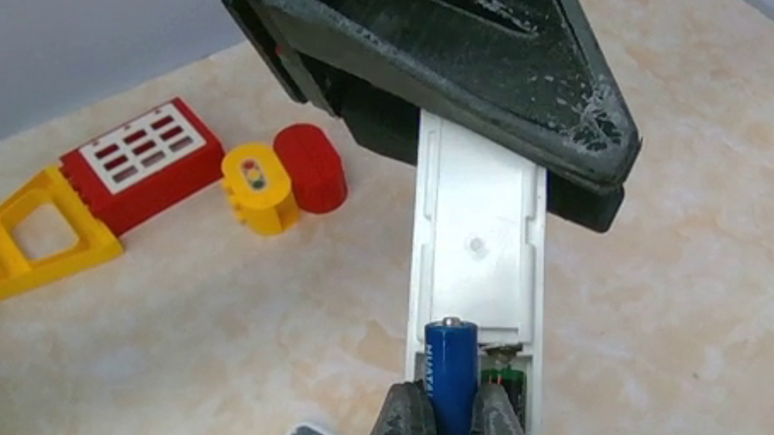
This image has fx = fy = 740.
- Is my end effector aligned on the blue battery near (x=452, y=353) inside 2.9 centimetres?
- Yep
